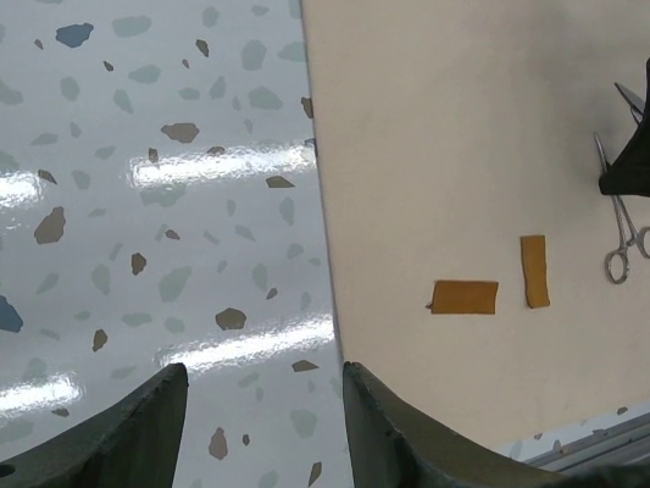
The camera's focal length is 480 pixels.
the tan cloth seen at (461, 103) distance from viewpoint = 331 mm
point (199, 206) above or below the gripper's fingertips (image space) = above
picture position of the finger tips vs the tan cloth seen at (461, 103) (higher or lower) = lower
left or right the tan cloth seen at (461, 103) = right
